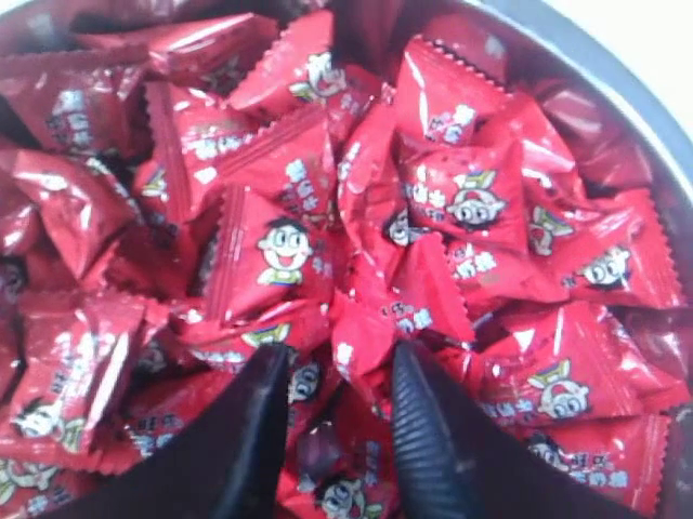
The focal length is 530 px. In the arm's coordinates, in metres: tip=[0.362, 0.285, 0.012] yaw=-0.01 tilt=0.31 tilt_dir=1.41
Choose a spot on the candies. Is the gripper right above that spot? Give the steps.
Candies: at (284, 248)
Where the gripper would land: (342, 378)
Error right in the image ≈ -0.013 m
Error up in the image ≈ 0.029 m
Image right, in the arm's axes = (cos(yaw), sin(yaw)) = (cos(-0.01), sin(-0.01)) = (1.000, -0.010)
Image up, in the arm's axes = (-sin(yaw), cos(yaw)) = (0.010, 1.000)
Move = error right * image right + error up * image up = -0.013 * (1.000, -0.010) + 0.029 * (0.010, 1.000) = (-0.013, 0.029) m
Goal = tip + move = (0.362, 0.285) + (-0.013, 0.029) = (0.349, 0.314) m
Length of the move = sqrt((-0.013)^2 + 0.029^2) = 0.032 m
Lined up (within 0.02 m)? 0.032 >= 0.02, so no
